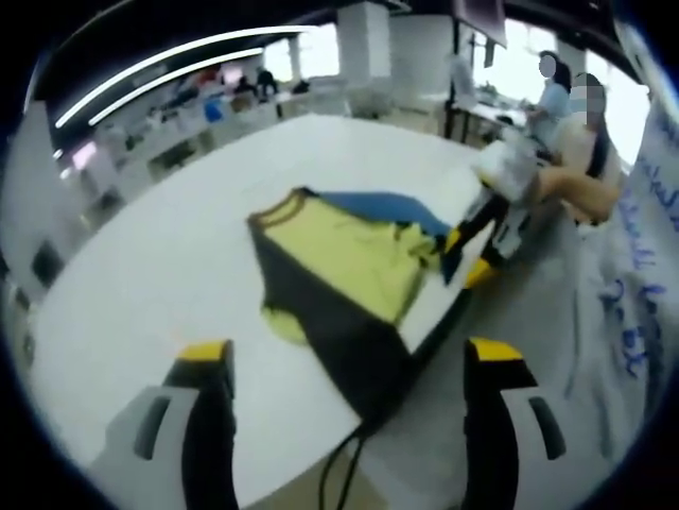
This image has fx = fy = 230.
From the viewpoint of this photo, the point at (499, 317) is 10.6 in away.
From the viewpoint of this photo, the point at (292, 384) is 9.0 in away.
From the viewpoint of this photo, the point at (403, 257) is 12.7 in away.
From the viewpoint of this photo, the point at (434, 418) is 7.5 in away.
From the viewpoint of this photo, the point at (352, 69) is 137.5 in away.
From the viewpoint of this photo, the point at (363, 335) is 10.0 in away.
